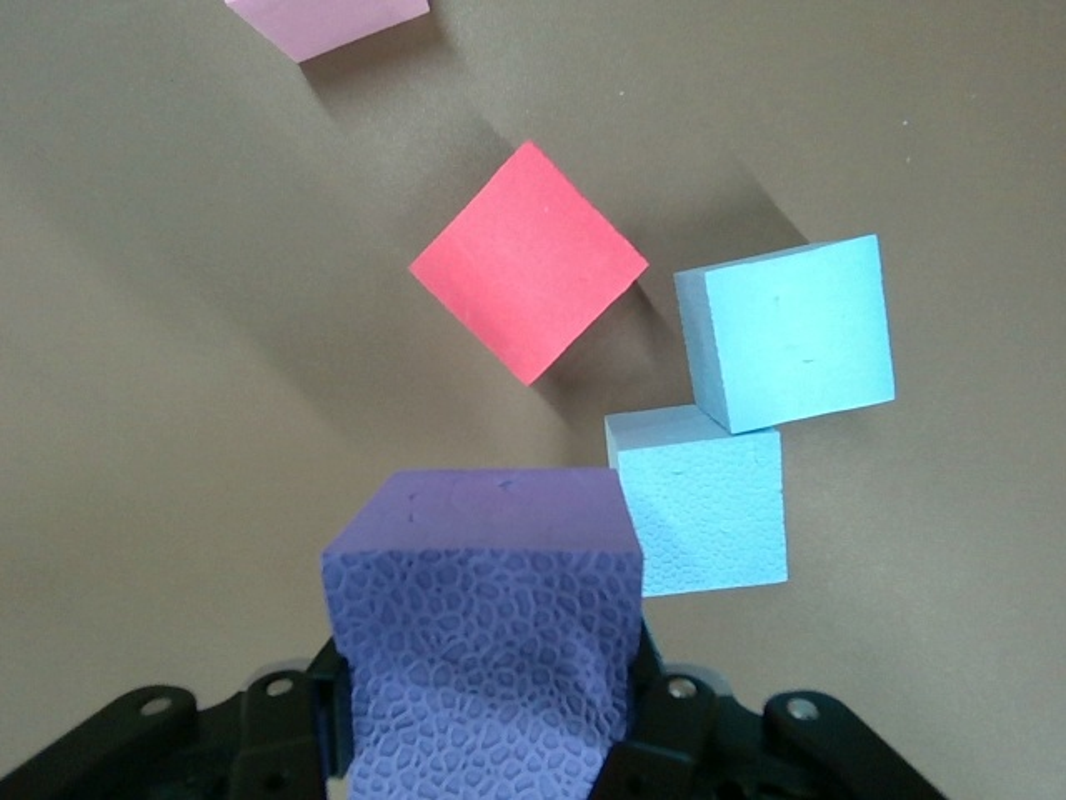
**Question:** Would you need to add to the light blue block at 787,329's x-coordinate to reach the centre's x?
**Answer:** no

**Question:** Which way, left or right in the camera's view, would the light blue block at 787,329 move if kicked on the side turned away from the purple block at 483,587?
**Answer:** left

**Question:** If the light blue block at 787,329 were picked up and set down right beside the purple block at 483,587, would it have moved mostly toward the camera or away from the camera?
**Answer:** toward the camera

